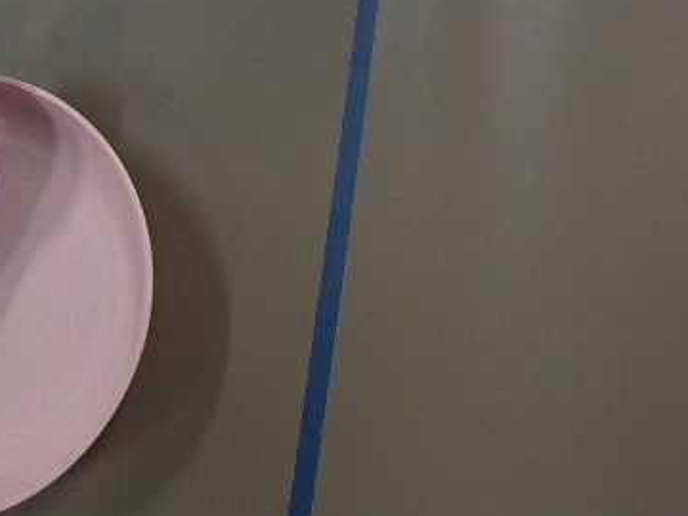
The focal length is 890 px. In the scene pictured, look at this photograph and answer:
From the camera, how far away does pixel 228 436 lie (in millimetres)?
406

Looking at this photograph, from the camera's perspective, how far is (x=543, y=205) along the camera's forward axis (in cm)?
38.0

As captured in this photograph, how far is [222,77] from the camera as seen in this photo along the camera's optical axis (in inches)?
16.71

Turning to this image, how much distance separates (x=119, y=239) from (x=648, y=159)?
0.241m

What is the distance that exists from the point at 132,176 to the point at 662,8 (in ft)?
0.839

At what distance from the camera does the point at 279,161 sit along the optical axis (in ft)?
1.355

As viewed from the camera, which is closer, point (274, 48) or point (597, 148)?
point (597, 148)

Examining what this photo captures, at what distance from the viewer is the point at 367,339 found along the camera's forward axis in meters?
0.395

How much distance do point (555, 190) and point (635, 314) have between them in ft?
0.208

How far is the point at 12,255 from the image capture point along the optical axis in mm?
435

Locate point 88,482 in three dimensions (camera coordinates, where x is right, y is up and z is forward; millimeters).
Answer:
(-113, -100, 420)

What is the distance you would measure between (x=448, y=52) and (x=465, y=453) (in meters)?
0.178

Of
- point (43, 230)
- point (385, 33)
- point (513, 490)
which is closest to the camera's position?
point (513, 490)

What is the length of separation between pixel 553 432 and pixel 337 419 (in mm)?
94

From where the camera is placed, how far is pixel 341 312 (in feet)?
1.308

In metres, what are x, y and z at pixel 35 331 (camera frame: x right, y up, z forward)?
(-0.140, -0.033, 0.428)

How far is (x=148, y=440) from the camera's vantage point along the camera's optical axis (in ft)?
1.362

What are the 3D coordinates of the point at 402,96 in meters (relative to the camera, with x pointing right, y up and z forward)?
(0.026, 0.074, 0.401)

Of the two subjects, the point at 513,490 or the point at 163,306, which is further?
the point at 163,306

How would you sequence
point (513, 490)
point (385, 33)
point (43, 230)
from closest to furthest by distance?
point (513, 490), point (385, 33), point (43, 230)

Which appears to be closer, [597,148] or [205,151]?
[597,148]

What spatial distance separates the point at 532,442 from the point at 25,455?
225 millimetres

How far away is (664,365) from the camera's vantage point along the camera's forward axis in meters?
0.362
